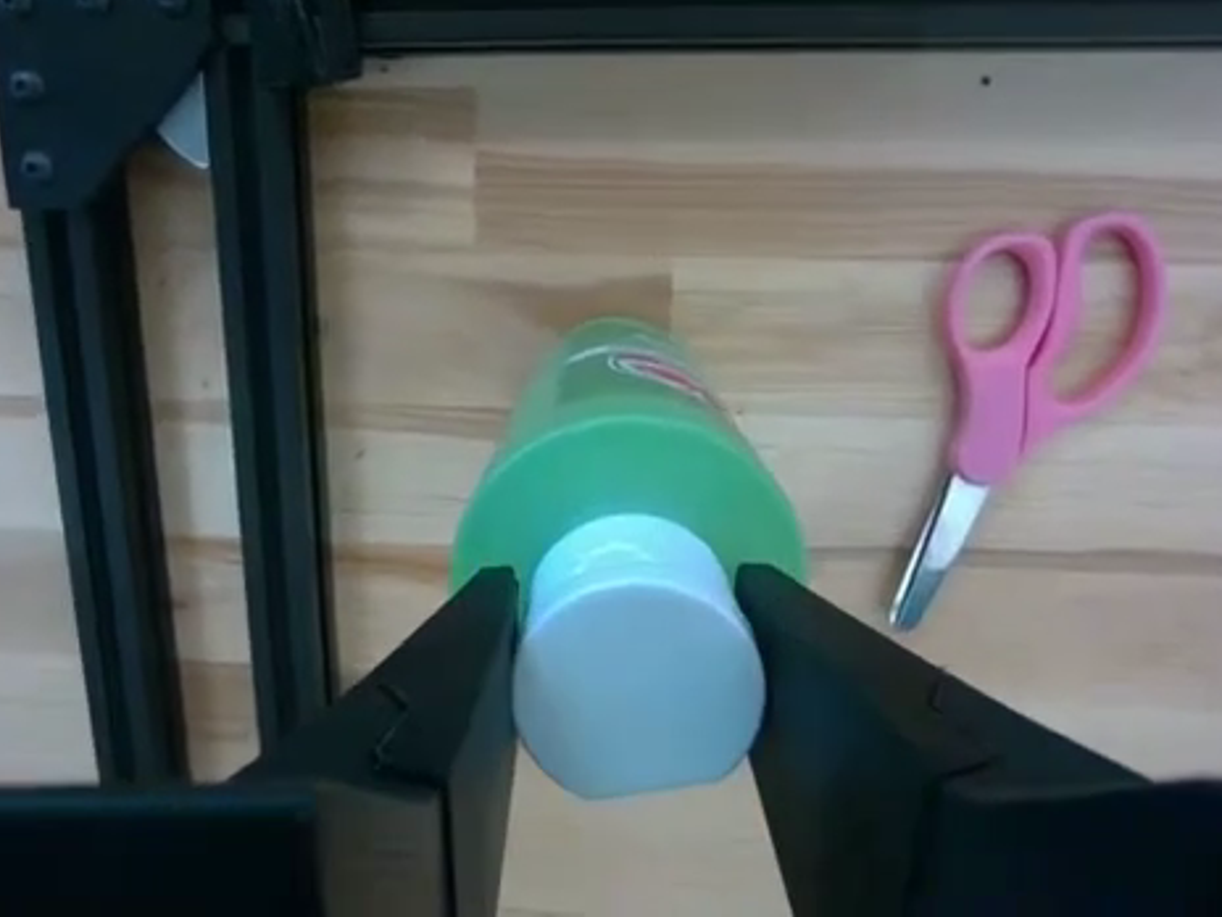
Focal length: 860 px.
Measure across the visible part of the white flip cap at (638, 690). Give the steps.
True span ~ 3.2 cm
Edge pixels: (638, 515), (638, 791)
Span in the image = 791 - 515 = 276 px
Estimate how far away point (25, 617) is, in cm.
28.3
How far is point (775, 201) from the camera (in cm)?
23.1
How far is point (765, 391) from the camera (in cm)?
24.3
